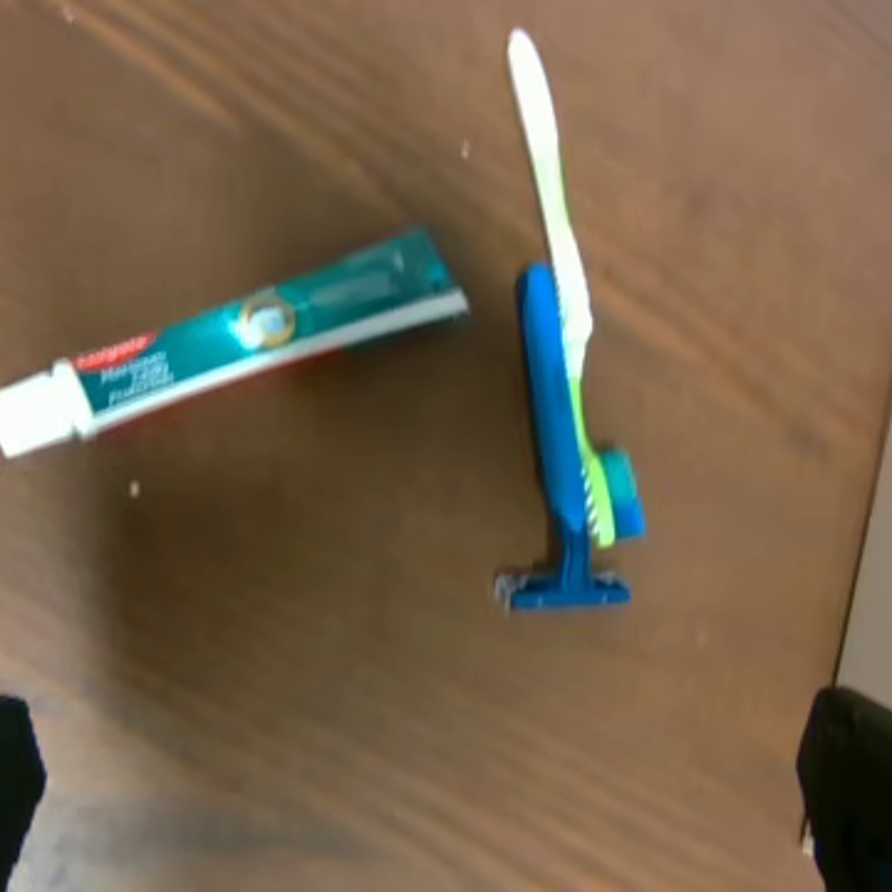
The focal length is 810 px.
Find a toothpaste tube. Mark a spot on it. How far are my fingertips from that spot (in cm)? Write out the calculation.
Where the fingertips would meet: pixel (393, 733), depth ≈ 9.5 cm
Toothpaste tube: pixel (385, 293), depth ≈ 24.8 cm
Ahead = object depth - fingertip depth = 24.8 - 9.5 = 15.3 cm
Right of the fingertips ≈ -0.4 cm
Down from the fingertips ≈ -8.1 cm
Straight-line distance = sqrt(ahead^2 + right^2 + down^2) = sqrt(15.3^2 + (-0.4)^2 + (-8.1)^2) = 17.3 cm
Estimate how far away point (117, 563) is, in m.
0.220
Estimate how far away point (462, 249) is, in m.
0.274
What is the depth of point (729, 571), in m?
0.277
